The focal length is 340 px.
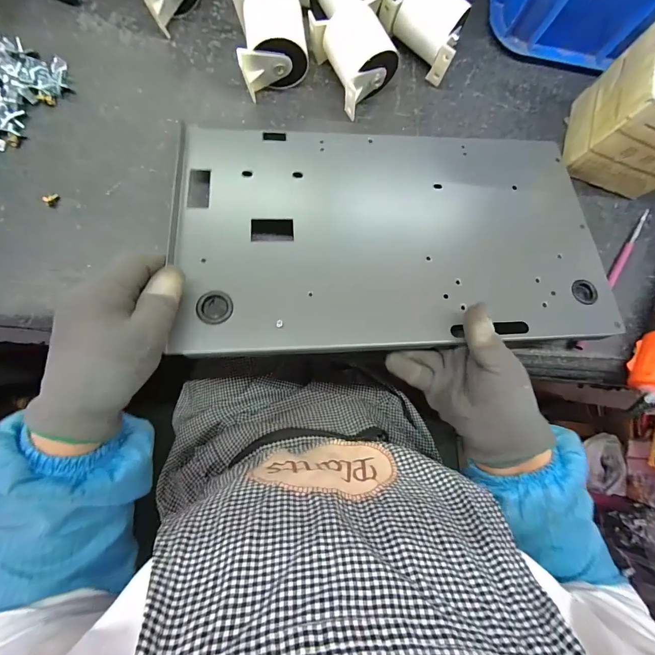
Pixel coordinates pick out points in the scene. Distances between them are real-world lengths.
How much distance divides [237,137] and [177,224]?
12.2cm

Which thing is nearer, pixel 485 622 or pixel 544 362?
pixel 485 622

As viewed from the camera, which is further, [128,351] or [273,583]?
[128,351]

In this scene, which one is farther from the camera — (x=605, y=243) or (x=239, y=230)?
(x=605, y=243)

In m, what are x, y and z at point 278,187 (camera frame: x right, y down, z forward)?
(-0.048, -0.140, 0.331)

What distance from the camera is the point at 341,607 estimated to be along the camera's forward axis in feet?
0.574

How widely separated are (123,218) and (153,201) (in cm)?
3.4

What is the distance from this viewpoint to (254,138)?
34.7cm

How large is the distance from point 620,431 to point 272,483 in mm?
859

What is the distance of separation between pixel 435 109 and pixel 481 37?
0.421 feet

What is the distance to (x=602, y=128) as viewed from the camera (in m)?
0.343

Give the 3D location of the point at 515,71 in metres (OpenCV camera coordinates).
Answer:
(0.242, -0.331, 0.417)

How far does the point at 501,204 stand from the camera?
1.160ft

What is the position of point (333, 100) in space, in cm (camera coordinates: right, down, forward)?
(0.7, -26.3, 38.0)

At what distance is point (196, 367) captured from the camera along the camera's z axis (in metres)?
0.532

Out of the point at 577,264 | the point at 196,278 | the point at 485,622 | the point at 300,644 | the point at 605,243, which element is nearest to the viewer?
the point at 300,644

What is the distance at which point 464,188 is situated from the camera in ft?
1.169

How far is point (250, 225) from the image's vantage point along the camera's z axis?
31.6 cm

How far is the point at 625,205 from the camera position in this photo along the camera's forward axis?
0.409m

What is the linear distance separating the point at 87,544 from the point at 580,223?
537 mm

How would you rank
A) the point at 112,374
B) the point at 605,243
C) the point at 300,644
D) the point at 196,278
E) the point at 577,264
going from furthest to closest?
the point at 605,243 → the point at 577,264 → the point at 196,278 → the point at 112,374 → the point at 300,644

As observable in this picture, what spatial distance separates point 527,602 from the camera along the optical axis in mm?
194

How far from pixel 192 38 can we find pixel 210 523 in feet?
1.582
